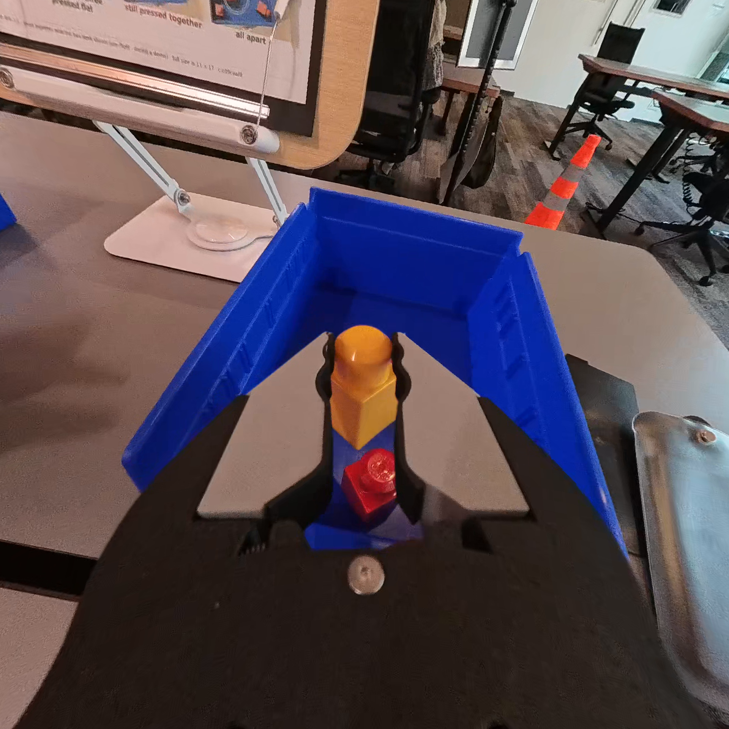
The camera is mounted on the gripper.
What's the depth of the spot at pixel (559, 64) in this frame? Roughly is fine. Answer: ~4804 millimeters
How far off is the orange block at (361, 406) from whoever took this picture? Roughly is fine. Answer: ~147 millimeters
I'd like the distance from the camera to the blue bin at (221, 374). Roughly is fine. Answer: ~184 millimeters
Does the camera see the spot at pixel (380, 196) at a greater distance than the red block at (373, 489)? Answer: yes
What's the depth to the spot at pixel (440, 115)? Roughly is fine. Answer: ~3778 millimeters
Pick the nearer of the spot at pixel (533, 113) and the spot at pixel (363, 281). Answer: the spot at pixel (363, 281)
